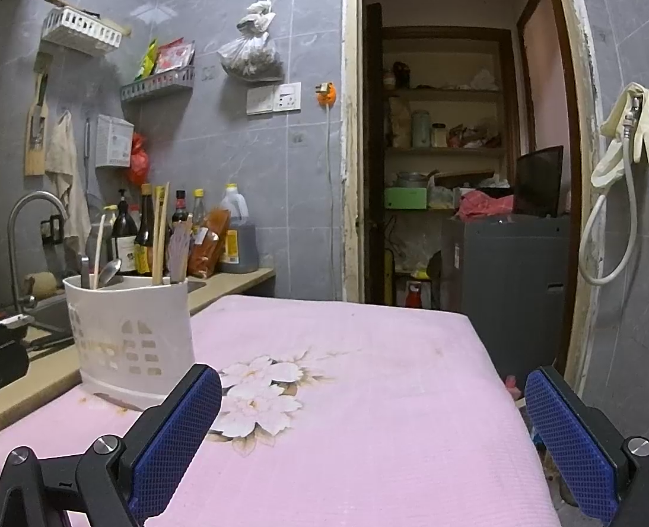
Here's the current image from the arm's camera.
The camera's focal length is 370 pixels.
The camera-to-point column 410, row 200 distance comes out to 1996 mm.
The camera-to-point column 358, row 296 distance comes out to 1016 mm.
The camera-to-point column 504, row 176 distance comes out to 1934 mm.
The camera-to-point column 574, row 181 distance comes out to 880 mm.
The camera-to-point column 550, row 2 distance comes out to 1091 mm.
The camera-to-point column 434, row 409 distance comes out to 308 mm.
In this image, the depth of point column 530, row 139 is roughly 1701 mm.
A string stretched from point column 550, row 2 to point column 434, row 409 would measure 1777 mm.
